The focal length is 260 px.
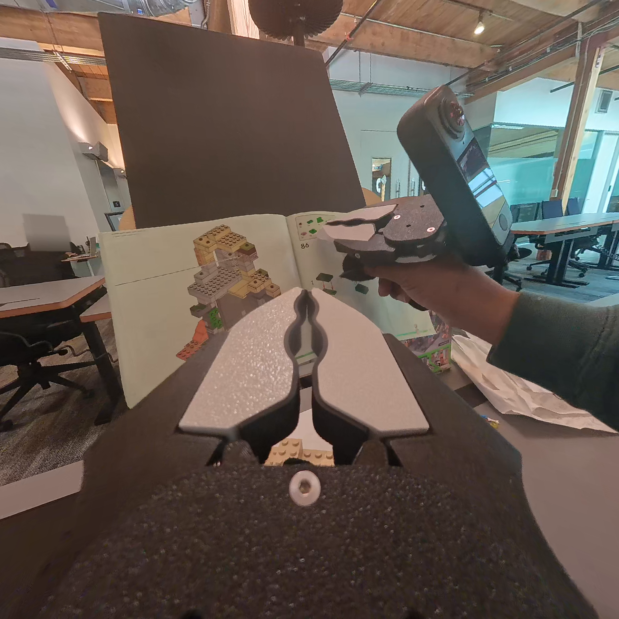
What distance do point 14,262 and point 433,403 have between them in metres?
3.124

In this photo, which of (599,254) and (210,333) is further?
(599,254)

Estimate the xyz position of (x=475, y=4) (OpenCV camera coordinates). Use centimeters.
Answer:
(212.8, -390.6, 333.1)

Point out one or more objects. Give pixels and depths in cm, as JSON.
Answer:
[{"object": "open instruction booklet", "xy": [161, 294], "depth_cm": 26.2}, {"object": "dark board", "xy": [217, 134], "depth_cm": 31.4}, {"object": "green lego box", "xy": [432, 351], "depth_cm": 52.3}, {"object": "crumpled white paper bag", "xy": [509, 395], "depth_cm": 42.4}, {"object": "tabletop", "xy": [552, 469], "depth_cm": 33.7}]

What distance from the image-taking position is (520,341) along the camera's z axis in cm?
20.3

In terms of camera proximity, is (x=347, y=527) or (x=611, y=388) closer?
(x=347, y=527)

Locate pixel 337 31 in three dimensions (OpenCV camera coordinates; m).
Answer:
(0.362, -3.611, 3.369)

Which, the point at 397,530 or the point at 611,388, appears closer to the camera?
the point at 397,530

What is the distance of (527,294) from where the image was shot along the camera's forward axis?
20.6cm

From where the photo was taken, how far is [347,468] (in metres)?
0.052

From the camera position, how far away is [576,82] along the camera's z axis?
12.060 feet

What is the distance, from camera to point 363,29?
349.7 centimetres

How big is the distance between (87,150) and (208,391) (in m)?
5.233

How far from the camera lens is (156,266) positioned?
0.874ft

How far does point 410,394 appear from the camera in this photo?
0.073 metres

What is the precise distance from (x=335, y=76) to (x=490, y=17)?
2.166 meters

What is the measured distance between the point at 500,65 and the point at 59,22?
6.244m

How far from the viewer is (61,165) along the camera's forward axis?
10.695 feet
